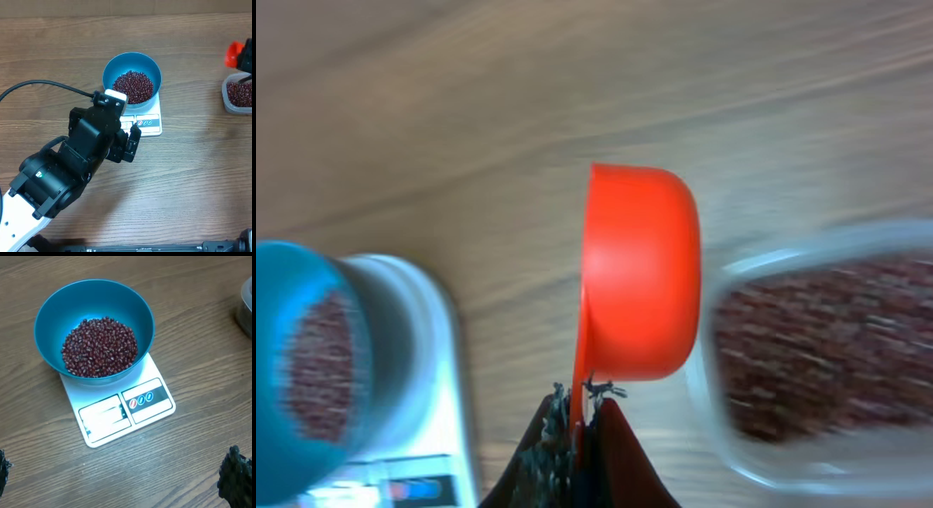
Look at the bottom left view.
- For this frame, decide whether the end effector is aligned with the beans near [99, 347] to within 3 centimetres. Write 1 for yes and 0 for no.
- 0
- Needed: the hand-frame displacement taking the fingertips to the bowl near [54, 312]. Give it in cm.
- left 10 centimetres, then up 2 centimetres, then forward 29 centimetres
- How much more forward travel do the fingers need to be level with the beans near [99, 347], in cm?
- 28 centimetres
